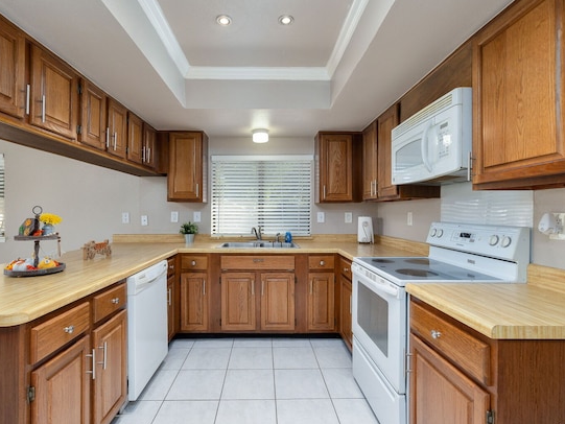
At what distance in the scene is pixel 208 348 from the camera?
262cm

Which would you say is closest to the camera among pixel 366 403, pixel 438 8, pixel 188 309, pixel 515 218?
pixel 438 8

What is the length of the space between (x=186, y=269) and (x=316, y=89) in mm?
1997

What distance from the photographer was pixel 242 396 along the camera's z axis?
193cm

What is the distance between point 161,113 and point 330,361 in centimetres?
256

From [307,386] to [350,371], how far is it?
0.41 meters

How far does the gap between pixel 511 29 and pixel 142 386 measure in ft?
8.88

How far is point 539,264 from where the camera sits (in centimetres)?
146

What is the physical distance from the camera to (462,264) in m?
1.85

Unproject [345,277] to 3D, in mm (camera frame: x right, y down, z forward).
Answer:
(553, 584, 2650)

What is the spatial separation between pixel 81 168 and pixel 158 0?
7.38 feet

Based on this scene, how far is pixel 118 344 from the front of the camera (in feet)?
5.29

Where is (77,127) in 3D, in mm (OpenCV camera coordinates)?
(-1269, -519, 1769)

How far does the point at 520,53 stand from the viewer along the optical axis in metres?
1.21

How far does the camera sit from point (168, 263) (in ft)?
8.31

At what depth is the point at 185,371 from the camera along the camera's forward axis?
7.32 ft

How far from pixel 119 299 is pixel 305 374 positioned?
1.45 meters

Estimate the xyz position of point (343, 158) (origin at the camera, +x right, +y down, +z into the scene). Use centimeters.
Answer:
(63, -57, 316)

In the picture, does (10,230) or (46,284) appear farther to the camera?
(10,230)

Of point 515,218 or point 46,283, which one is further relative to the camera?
point 515,218

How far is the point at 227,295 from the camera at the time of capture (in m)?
2.78

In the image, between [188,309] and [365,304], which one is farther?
[188,309]

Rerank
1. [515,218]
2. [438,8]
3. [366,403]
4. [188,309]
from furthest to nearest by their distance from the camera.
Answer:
1. [188,309]
2. [366,403]
3. [515,218]
4. [438,8]
